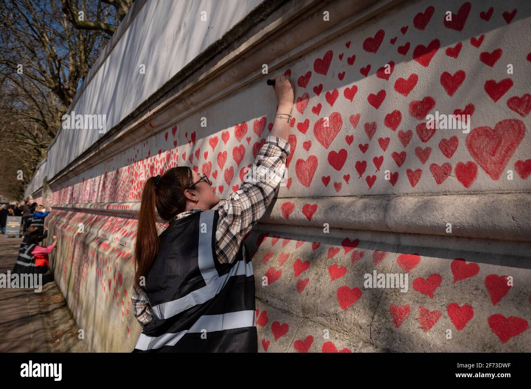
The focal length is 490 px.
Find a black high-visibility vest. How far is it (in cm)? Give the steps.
Pixel: (198, 293)
Endpoints: (191, 214), (205, 352)
Size in the image = √((205 − 191)² + (352 − 214)²) = 139 px
Actual size ≈ 59.0 cm
Distance from the camera = focal length × actual size / size in the image = 490 × 59.0 / 139 = 208.0 cm
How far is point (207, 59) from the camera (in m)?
2.841
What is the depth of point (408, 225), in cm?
165.0
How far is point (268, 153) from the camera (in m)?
2.219
